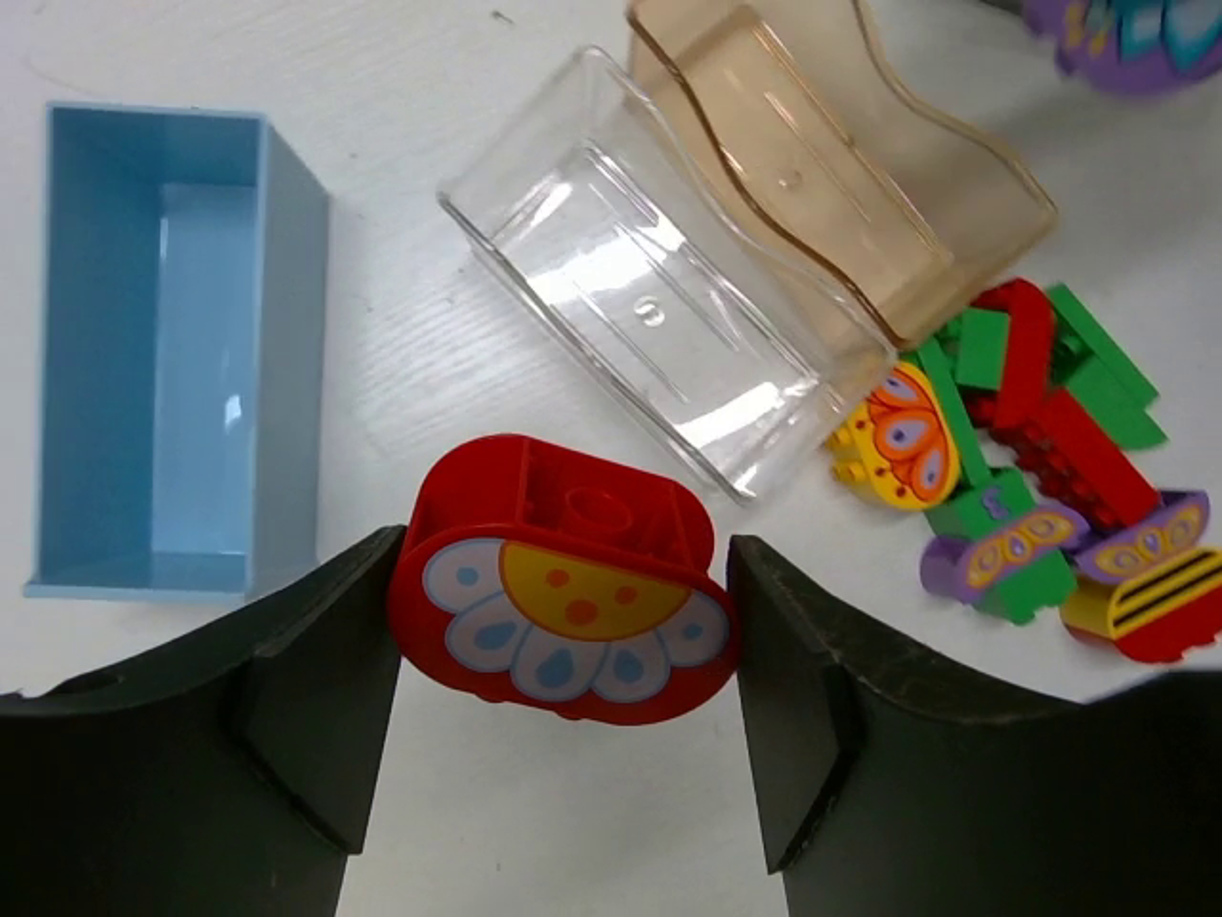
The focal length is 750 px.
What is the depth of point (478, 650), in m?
0.13
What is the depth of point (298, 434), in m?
0.30
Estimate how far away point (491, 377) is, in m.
0.33
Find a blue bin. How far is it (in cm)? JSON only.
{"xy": [184, 214], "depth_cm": 31.8}
